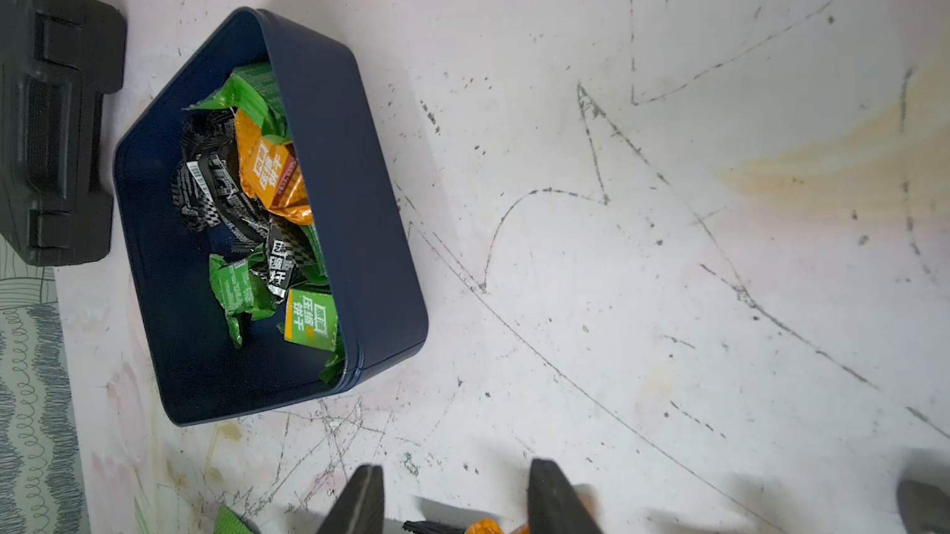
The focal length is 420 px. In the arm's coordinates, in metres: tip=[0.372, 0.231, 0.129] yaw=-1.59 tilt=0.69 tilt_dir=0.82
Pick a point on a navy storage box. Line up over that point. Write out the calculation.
Navy storage box: at (216, 383)
Going straight down, the gripper lands at: (583, 362)
Offset right in the image: about -0.253 m
Offset up in the image: about -0.048 m
Image right, in the arm's axes = (cos(yaw), sin(yaw)) = (cos(-1.59), sin(-1.59)) = (-0.019, -1.000)
Image up, in the arm's axes = (-sin(yaw), cos(yaw)) = (1.000, -0.019)
Move = offset right * image right + offset up * image up = -0.253 * (-0.019, -1.000) + (-0.048) * (1.000, -0.019) = (-0.043, 0.254) m
New position = tip + move = (0.372, 0.231) + (-0.043, 0.254) = (0.329, 0.485) m
Distance to move = sqrt((-0.043)^2 + 0.254^2) = 0.258 m
Lined up before the move (within 0.02 m)? 0.258 >= 0.02, so no
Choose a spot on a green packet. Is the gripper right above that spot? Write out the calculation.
Green packet: at (250, 90)
Going straight down, the gripper lands at: (583, 362)
Offset right in the image: about -0.154 m
Offset up in the image: about 0.122 m
Image right, in the arm's axes = (cos(yaw), sin(yaw)) = (cos(-1.59), sin(-1.59)) = (-0.019, -1.000)
Image up, in the arm's axes = (-sin(yaw), cos(yaw)) = (1.000, -0.019)
Move = offset right * image right + offset up * image up = -0.154 * (-0.019, -1.000) + 0.122 * (1.000, -0.019) = (0.125, 0.152) m
New position = tip + move = (0.372, 0.231) + (0.125, 0.152) = (0.497, 0.383) m
Distance to move = sqrt(0.125^2 + 0.152^2) = 0.197 m
Lined up (within 0.02 m)? 0.197 >= 0.02, so no
